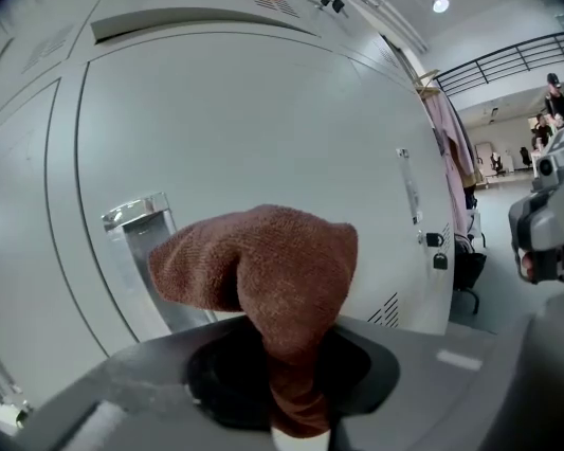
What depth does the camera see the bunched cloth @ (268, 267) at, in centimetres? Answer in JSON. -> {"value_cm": 6.4}
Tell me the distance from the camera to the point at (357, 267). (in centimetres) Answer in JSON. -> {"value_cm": 13.7}
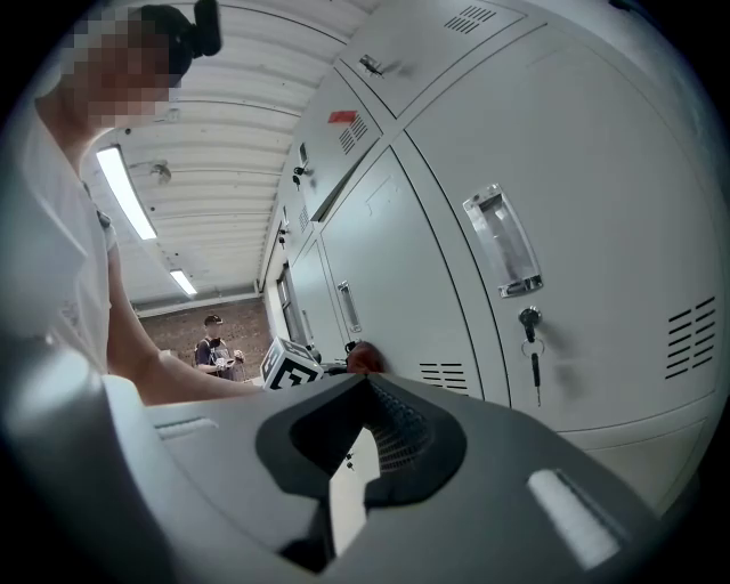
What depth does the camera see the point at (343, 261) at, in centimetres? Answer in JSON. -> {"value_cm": 34.8}
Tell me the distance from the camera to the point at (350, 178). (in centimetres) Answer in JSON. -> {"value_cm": 29.3}
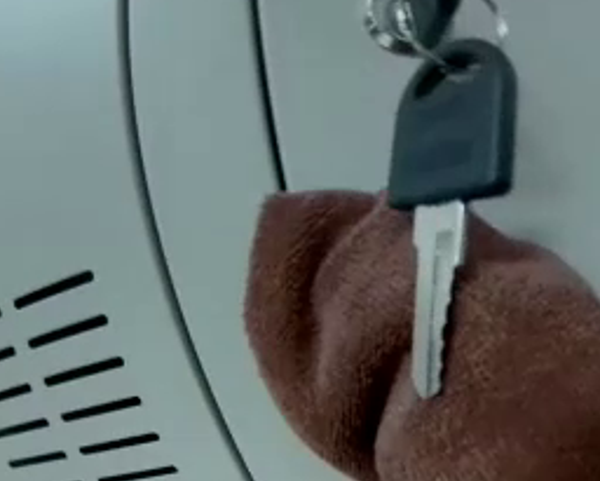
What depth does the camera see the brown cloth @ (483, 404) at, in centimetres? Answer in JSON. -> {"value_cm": 5.3}
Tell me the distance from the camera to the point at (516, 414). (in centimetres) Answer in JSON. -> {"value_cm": 4.9}
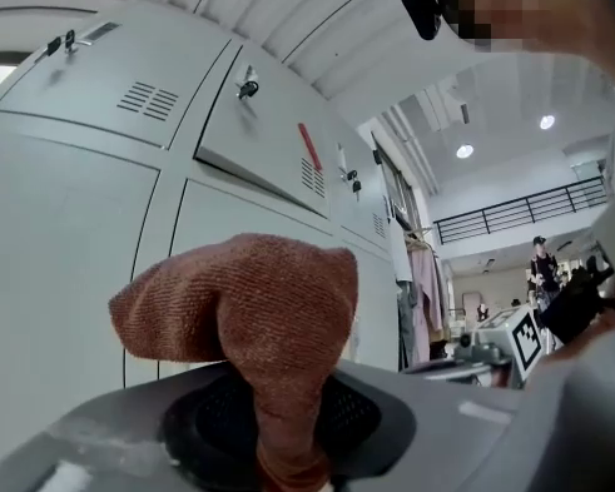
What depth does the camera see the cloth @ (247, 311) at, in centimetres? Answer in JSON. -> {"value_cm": 5.5}
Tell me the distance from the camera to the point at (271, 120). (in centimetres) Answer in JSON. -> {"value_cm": 29.2}
